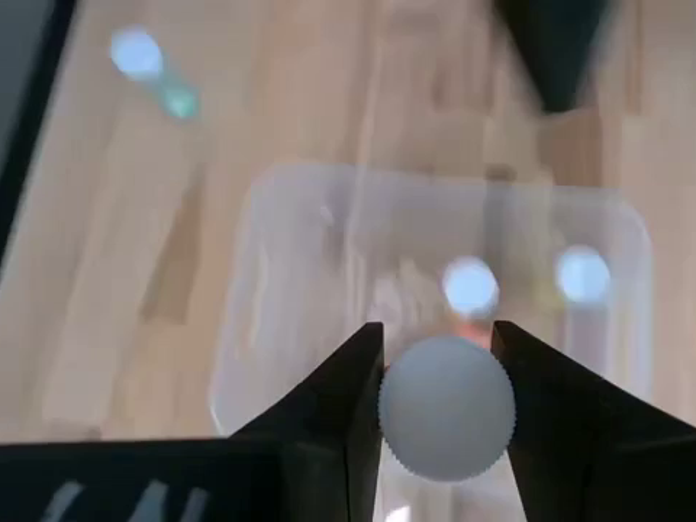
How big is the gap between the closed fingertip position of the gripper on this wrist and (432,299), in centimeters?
18.3

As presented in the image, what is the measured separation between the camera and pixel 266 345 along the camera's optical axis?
0.30 metres

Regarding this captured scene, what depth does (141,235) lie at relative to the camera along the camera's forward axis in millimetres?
325

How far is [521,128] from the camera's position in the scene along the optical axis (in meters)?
0.30

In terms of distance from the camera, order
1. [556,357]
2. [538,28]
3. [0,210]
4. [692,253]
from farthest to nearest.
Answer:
[0,210]
[692,253]
[538,28]
[556,357]

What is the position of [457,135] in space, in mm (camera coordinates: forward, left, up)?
(307, -73, 83)

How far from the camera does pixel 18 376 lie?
1.045ft

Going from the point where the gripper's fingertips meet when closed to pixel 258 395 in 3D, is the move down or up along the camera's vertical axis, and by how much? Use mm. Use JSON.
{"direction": "down", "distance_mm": 64}

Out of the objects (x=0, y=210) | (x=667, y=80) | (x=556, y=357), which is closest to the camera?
(x=556, y=357)

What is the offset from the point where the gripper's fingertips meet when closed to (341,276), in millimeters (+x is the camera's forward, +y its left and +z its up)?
(192, 26, 9)

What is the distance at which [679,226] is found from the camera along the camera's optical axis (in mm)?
275

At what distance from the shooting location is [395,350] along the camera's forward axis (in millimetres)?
287

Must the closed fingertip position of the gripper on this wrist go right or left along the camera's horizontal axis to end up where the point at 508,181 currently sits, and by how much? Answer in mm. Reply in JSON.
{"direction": "right", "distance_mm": 82}

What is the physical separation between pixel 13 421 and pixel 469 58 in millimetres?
375

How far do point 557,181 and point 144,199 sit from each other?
27.4 cm

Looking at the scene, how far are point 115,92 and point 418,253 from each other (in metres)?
0.24

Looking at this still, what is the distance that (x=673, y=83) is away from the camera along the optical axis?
0.955 feet

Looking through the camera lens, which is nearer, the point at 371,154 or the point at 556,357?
the point at 556,357

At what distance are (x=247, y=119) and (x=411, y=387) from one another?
283mm

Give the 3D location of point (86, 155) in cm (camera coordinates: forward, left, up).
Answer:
(34.2, 17.8, 7.2)

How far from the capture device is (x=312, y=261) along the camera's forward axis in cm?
30.4

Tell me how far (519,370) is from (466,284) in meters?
0.15

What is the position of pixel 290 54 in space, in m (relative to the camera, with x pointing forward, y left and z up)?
(0.335, 0.039, 0.145)

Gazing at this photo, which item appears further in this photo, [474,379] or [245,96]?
[245,96]

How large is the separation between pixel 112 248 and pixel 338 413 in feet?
1.00

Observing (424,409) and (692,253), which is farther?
(692,253)

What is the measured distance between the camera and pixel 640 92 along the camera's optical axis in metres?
0.29
